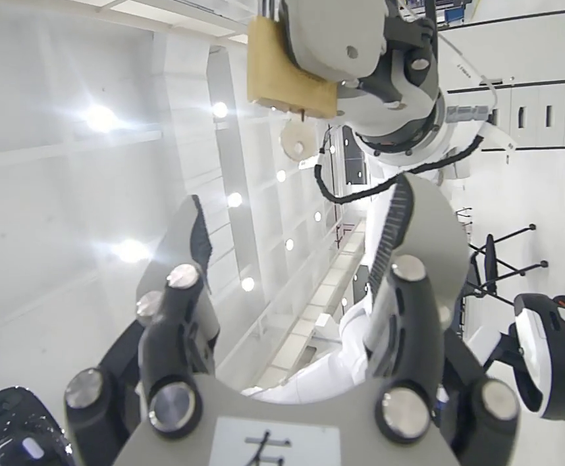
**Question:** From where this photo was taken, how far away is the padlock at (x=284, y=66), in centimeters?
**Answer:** 12 cm

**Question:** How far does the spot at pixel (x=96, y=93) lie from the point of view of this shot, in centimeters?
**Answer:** 299 cm

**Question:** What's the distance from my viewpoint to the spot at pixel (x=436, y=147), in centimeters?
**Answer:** 23 cm

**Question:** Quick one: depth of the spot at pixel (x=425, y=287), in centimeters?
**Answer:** 8 cm

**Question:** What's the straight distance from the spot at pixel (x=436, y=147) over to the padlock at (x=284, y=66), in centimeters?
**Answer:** 16 cm

